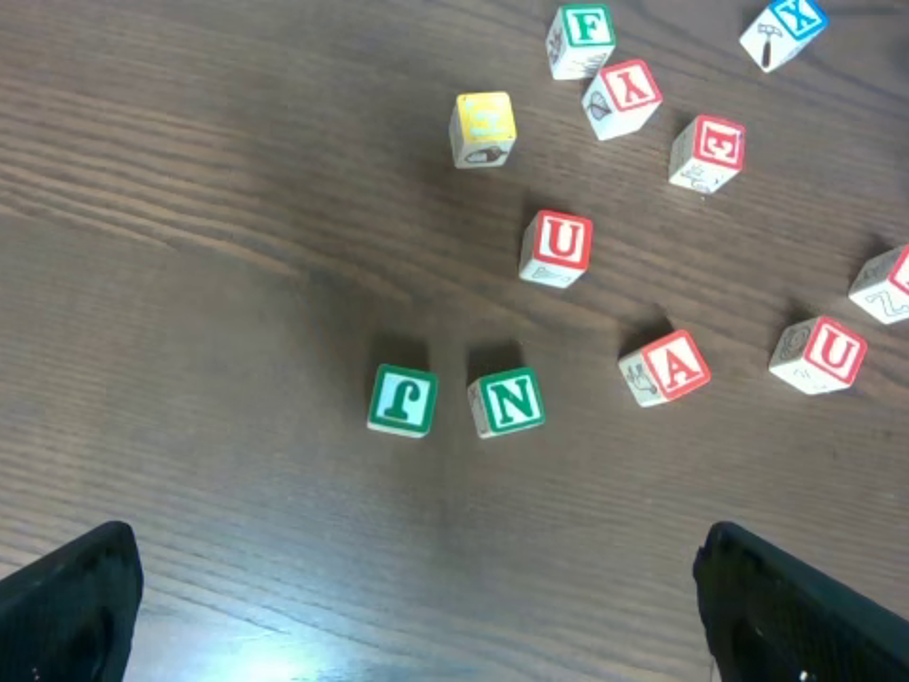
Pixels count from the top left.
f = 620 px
the yellow-topped cube L-R distance from jaws = 0.038 m right.
the block at x=898, y=287 L-R distance from jaws = 0.274 m right.
required vertical fingertip shift to the yellow-topped cube, wrist frame = 0.028 m up.
